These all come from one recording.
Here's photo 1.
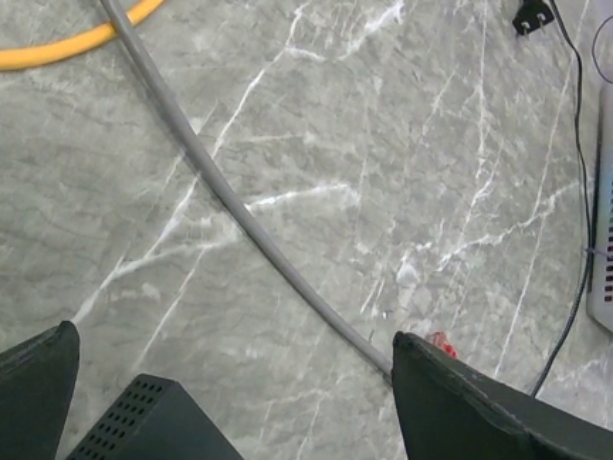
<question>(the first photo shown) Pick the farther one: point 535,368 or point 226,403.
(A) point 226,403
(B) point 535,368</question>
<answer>B</answer>
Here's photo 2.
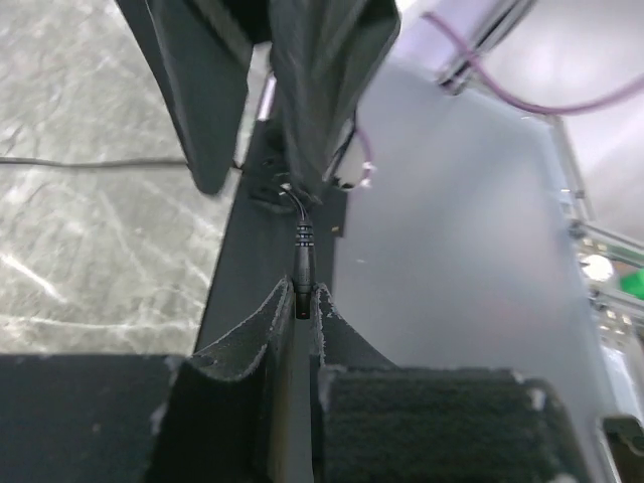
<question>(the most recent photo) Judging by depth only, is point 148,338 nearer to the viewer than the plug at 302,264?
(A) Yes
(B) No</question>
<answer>B</answer>
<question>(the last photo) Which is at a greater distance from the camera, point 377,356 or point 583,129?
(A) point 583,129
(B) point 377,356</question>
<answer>A</answer>
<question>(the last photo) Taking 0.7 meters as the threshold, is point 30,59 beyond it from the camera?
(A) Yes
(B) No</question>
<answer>B</answer>
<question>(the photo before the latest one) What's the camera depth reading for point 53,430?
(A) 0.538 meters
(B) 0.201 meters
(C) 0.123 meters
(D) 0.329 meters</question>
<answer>C</answer>
